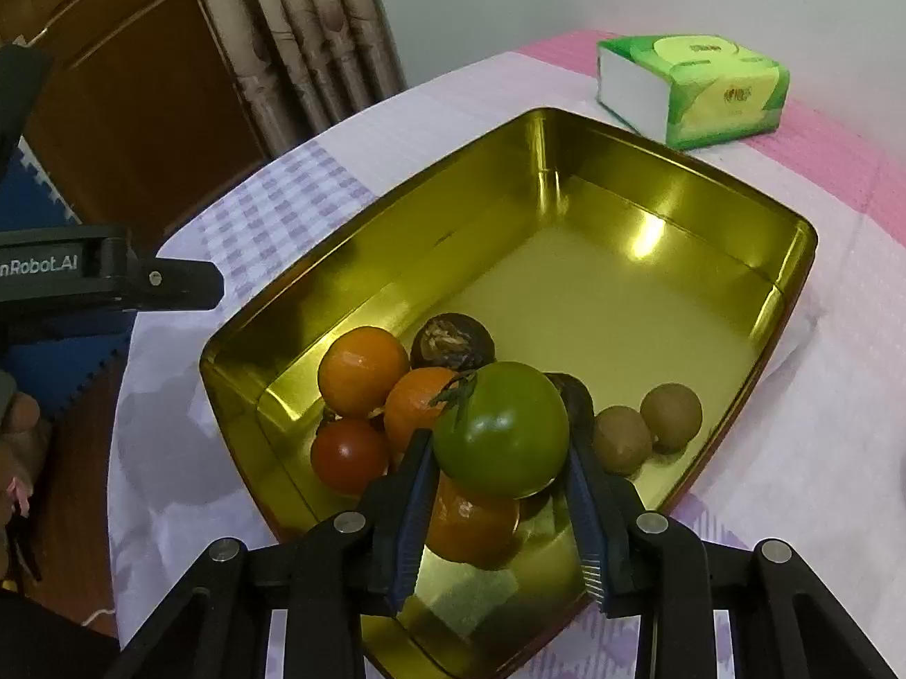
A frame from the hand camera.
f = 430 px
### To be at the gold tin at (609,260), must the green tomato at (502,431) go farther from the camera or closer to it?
farther

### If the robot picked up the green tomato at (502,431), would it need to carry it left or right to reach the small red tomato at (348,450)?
left

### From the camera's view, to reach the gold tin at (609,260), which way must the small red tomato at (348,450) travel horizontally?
right

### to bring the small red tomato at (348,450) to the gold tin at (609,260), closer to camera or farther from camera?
farther

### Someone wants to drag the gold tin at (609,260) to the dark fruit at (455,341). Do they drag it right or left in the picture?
left

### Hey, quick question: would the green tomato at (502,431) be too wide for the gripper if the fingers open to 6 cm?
no

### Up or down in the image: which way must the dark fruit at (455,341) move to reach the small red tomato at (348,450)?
down

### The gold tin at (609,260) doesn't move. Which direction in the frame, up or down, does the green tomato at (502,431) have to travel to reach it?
up

